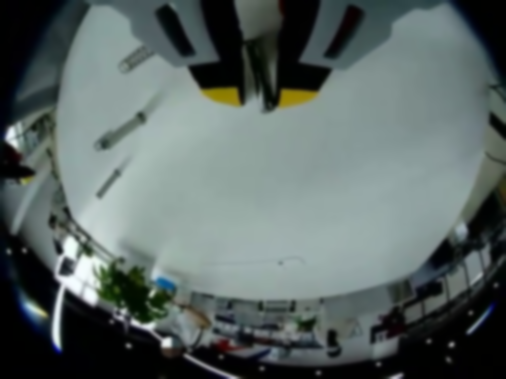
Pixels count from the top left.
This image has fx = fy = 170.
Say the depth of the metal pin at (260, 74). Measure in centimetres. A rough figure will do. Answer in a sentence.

From the look of it, the metal pin at (260, 74) is 10 centimetres from the camera.

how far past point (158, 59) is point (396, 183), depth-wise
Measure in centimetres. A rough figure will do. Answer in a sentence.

The offset in depth of point (396, 183) relative to point (158, 59) is 6 centimetres.

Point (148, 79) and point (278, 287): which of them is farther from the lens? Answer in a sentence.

Between point (148, 79) and point (278, 287), the object deeper in the scene is point (278, 287).

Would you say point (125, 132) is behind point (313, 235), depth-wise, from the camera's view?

no

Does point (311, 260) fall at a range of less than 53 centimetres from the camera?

yes

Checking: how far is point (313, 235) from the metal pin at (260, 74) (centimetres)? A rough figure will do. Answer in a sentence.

Between point (313, 235) and the metal pin at (260, 74), the distance is 23 centimetres.

